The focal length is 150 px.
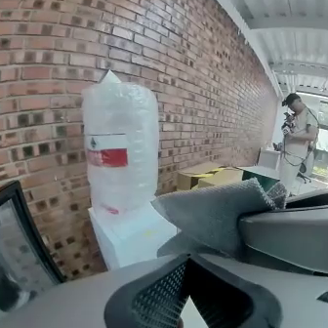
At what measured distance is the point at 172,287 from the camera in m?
0.07

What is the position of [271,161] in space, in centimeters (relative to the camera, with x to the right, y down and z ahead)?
(253.2, -10.0, 291.5)

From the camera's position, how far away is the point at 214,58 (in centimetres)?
108.4

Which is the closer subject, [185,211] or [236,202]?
[236,202]

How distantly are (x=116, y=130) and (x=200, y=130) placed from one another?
921mm

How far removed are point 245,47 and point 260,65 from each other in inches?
29.02

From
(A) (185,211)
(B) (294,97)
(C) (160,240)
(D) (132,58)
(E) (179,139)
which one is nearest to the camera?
(A) (185,211)

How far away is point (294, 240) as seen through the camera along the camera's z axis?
56 millimetres

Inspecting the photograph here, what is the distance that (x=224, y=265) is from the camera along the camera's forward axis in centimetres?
7.2

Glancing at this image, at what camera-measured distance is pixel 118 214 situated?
0.51 meters

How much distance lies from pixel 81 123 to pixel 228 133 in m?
1.46

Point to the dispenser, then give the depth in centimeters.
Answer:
(135, 231), 47.1 centimeters

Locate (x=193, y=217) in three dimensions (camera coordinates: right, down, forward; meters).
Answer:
(0.025, 0.047, 0.122)

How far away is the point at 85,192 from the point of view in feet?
2.28

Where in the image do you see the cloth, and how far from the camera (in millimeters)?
[214, 213], 111 millimeters

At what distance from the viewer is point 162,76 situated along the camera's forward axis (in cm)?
82.8

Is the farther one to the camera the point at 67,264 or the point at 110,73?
the point at 67,264

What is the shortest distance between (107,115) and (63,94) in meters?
0.32

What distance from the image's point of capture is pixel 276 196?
8.6 centimetres
